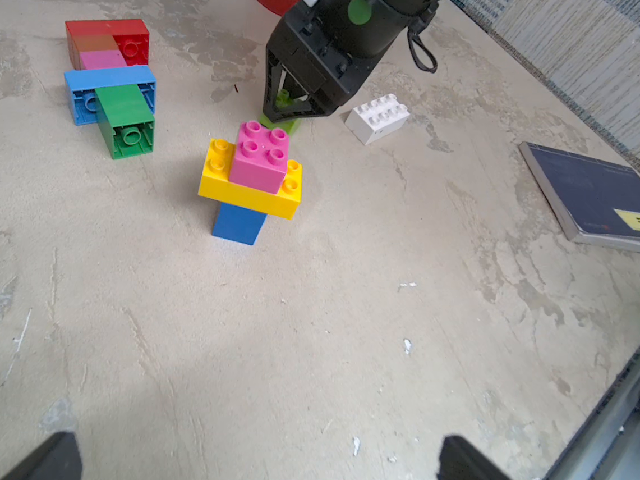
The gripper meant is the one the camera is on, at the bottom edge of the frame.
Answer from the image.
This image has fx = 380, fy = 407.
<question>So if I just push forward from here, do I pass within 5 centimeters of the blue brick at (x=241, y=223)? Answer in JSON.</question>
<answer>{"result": true}</answer>
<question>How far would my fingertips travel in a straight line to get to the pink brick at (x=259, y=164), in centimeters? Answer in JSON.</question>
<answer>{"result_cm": 14.9}</answer>
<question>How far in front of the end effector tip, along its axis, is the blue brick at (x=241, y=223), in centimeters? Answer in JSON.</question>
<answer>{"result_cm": 17.1}</answer>
